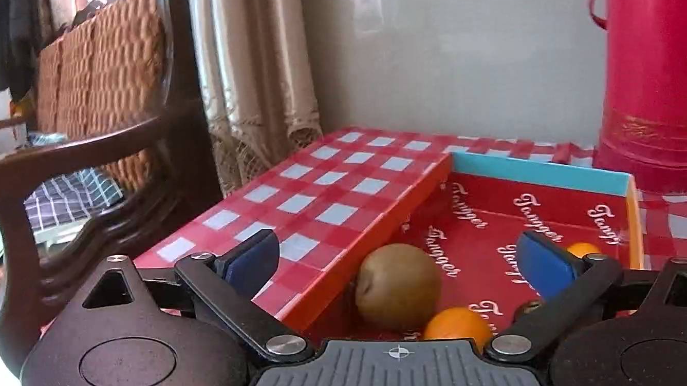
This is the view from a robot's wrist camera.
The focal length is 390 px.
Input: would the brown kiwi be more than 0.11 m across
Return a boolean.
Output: False
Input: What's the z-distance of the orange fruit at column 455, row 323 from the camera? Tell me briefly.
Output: 0.188 m.
